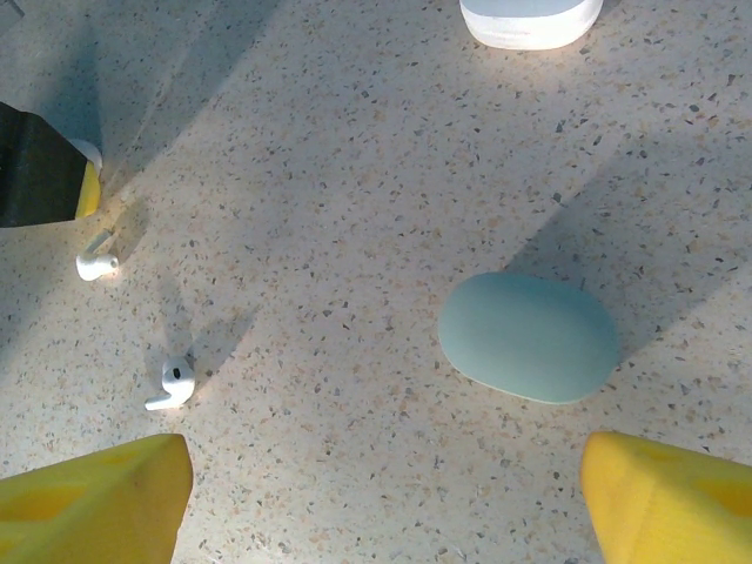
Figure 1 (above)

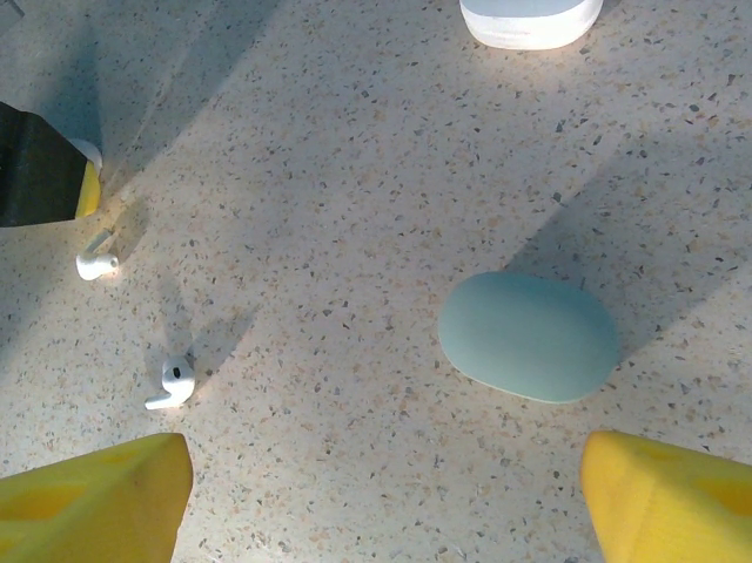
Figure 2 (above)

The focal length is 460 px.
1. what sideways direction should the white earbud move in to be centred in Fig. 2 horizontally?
right
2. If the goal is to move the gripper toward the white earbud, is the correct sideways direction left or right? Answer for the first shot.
left
